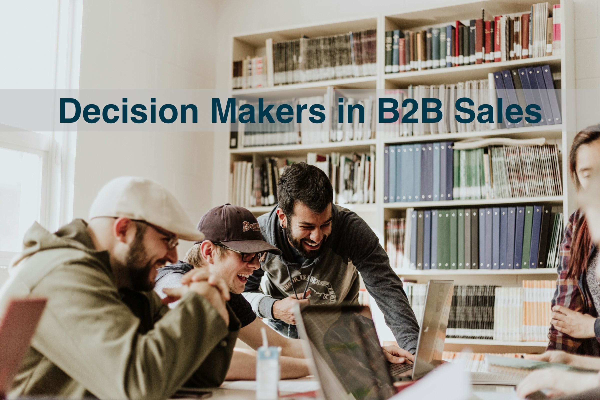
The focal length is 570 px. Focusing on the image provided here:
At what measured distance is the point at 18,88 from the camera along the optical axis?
8.96 ft

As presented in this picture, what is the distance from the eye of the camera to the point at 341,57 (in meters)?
3.48

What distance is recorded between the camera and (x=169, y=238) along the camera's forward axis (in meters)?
1.22

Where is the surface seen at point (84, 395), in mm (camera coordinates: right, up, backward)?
(-406, -368, -1074)

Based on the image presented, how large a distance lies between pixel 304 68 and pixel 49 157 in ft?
5.19

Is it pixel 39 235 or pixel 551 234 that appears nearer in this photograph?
pixel 39 235

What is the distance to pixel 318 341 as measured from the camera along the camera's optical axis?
3.83ft

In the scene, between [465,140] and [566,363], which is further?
[465,140]

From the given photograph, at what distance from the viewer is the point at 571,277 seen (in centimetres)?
202

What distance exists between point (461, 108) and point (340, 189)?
82 centimetres

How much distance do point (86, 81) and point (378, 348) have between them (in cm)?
225

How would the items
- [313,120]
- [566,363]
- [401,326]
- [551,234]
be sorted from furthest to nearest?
[313,120]
[551,234]
[401,326]
[566,363]

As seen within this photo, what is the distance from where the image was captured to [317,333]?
118 centimetres

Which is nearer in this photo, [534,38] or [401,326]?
[401,326]

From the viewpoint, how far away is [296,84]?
11.7 ft

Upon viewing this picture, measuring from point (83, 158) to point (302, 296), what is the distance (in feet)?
4.64

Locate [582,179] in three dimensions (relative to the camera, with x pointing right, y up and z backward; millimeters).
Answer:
(1044, 75, -2107)

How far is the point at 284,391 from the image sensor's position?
1.34 metres

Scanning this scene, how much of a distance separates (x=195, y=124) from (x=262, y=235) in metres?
1.80

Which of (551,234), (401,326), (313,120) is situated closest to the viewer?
(401,326)

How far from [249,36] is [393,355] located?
8.63 ft

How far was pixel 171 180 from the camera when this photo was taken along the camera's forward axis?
140 inches

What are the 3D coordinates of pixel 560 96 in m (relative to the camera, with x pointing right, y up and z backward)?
(1.35, 0.54, -2.94)
